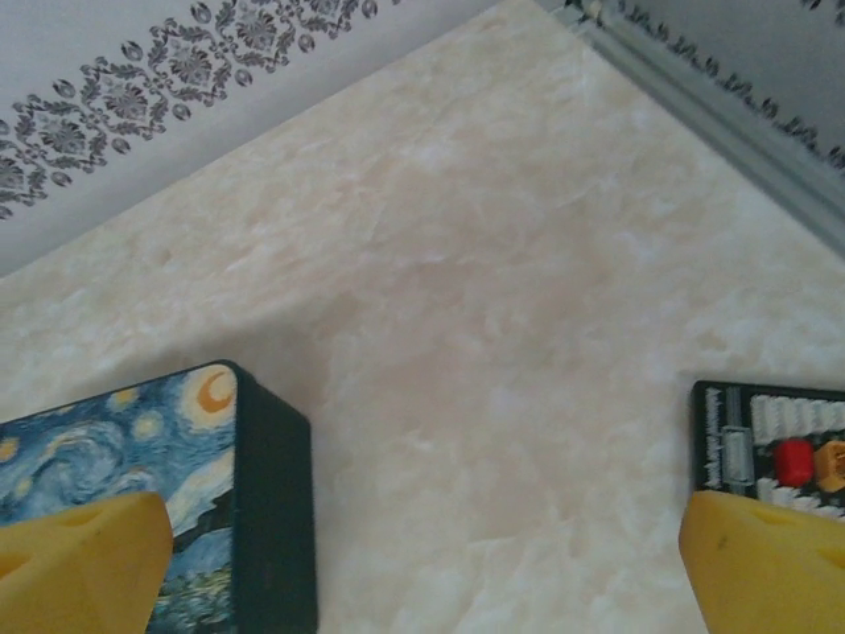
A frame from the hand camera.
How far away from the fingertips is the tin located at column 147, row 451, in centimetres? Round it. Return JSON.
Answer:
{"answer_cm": 19}
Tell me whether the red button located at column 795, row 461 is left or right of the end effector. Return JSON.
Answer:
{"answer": "right"}
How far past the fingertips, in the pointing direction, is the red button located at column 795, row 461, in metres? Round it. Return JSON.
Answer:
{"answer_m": 0.09}
